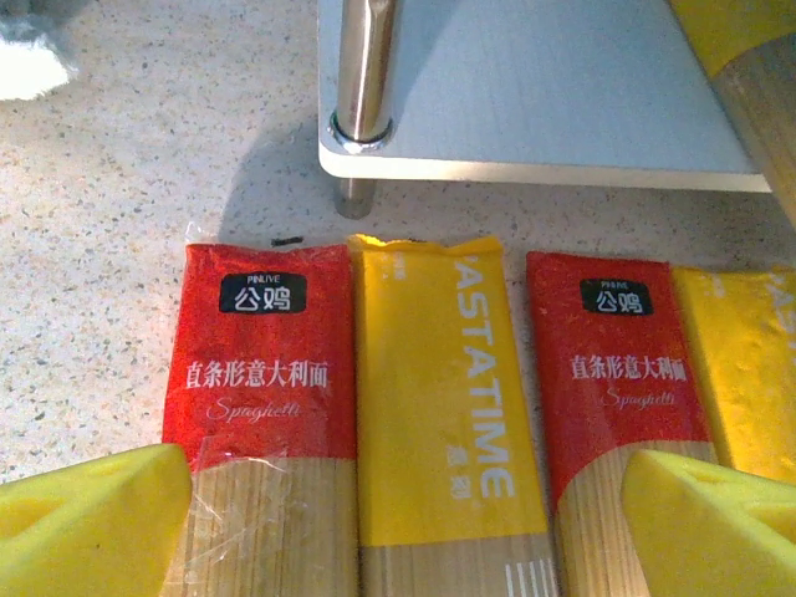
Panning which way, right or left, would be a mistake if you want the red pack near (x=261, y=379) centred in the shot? Right.
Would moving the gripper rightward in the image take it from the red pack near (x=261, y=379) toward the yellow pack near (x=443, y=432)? Yes.
